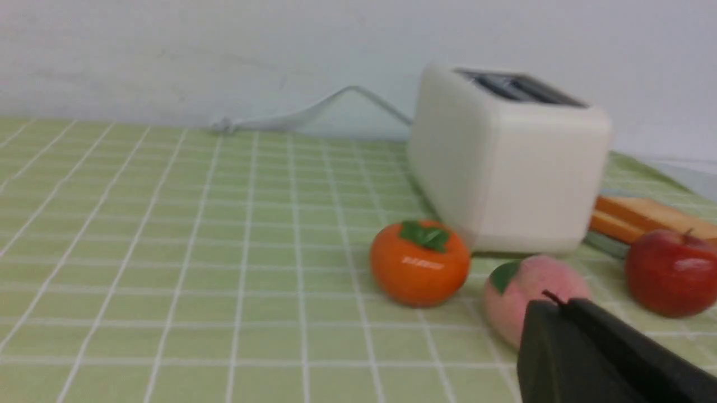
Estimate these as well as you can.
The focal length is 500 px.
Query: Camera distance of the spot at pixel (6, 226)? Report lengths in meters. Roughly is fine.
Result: About 0.44 m.
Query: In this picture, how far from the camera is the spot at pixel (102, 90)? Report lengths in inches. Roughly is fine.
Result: The depth is 29 in.
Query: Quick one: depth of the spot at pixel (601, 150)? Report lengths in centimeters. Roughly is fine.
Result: 45 cm.
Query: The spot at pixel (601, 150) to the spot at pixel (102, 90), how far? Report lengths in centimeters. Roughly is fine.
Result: That's roughly 67 cm.
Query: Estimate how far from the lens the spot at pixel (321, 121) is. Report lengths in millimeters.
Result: 807 mm.
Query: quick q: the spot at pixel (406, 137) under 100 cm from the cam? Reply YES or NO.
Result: YES
